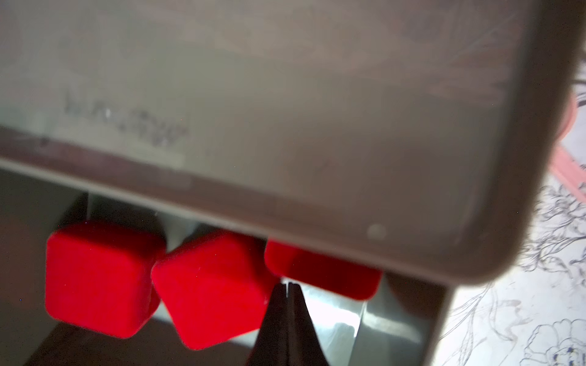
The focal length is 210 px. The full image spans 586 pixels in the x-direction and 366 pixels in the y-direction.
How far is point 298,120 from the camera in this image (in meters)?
0.06

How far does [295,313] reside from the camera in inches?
2.92

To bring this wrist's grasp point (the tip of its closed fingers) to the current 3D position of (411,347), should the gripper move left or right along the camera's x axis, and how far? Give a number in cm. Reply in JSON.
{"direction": "right", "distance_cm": 4.5}

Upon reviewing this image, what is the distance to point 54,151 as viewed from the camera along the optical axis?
0.07 m

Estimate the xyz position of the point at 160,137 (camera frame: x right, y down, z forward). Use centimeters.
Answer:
(-4.1, -1.3, 6.6)

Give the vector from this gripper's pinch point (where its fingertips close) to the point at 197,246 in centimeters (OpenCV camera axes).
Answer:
(-4.7, -1.9, 1.0)

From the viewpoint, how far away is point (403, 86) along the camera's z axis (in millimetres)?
58

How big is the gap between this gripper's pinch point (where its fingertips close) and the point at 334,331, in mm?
70

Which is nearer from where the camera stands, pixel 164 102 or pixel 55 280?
pixel 164 102

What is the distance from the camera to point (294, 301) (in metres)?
0.08

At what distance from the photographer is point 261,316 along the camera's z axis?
0.10m

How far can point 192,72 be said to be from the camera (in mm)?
64

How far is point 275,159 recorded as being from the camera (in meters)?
0.06

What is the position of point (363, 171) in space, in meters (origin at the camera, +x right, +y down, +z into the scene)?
(0.022, -0.002, 0.060)

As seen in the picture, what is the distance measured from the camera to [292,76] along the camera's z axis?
0.06 meters

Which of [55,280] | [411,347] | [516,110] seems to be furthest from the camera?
[55,280]

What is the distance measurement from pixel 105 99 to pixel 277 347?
91 mm

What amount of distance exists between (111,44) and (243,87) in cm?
4.5

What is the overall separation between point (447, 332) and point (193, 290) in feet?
1.09

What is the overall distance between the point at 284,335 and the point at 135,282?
0.09 meters

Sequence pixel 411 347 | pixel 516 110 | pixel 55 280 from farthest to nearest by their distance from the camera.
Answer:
pixel 55 280 → pixel 411 347 → pixel 516 110

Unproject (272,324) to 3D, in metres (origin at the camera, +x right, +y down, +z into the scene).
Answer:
(-0.005, 0.046, 0.069)

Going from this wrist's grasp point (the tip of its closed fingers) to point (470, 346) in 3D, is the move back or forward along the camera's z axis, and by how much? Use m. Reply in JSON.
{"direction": "forward", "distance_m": 0.173}

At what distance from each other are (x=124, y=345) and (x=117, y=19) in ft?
0.61

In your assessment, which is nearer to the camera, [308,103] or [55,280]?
[308,103]

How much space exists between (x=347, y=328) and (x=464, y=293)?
0.752 ft

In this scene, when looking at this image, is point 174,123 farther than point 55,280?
No
